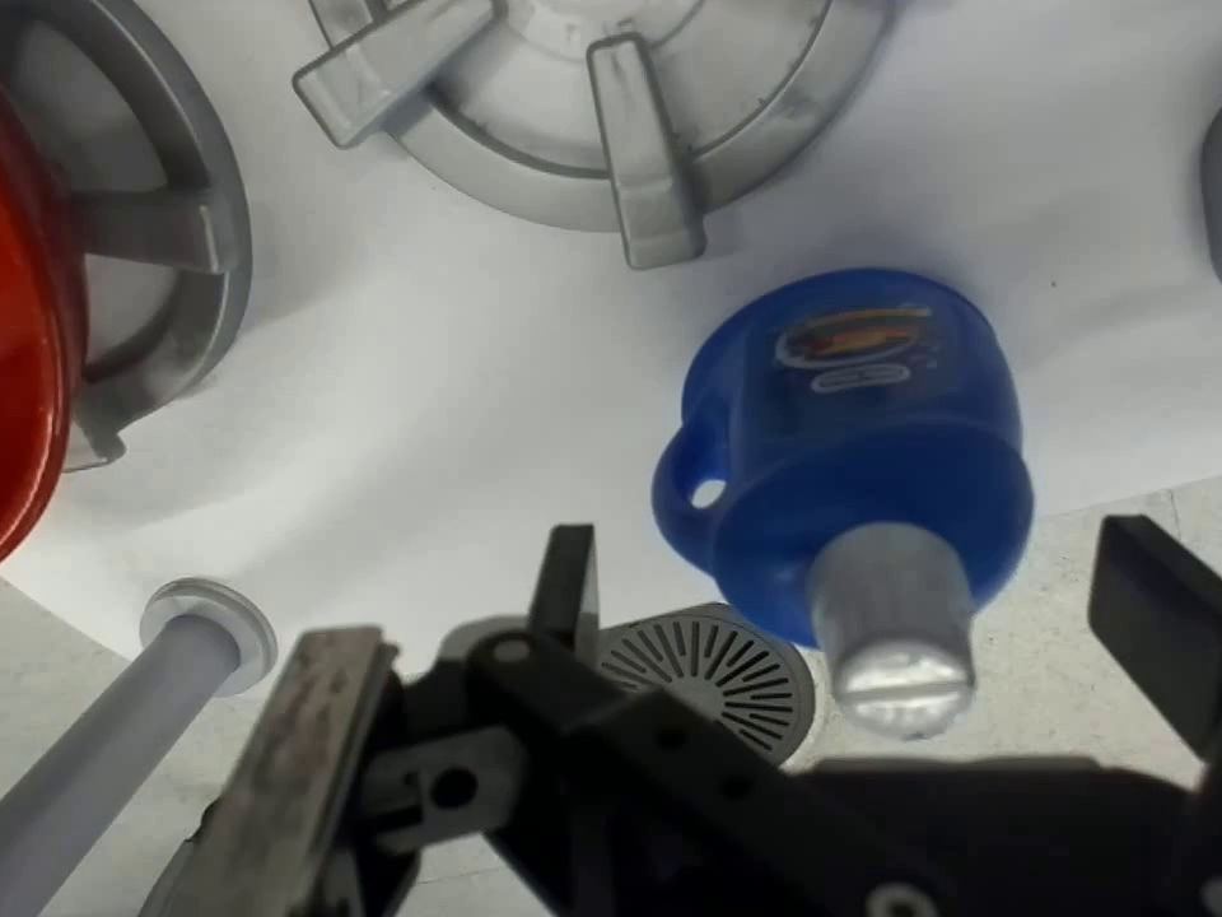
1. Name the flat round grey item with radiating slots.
A slotted drain or vent cover
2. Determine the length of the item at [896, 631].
About 1.2 in.
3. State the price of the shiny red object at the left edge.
Can't tell from the photo
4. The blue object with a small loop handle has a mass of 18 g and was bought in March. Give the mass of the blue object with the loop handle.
18 g
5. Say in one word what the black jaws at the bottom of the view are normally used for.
Gripping
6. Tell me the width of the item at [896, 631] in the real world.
Looks like 0.9 in.
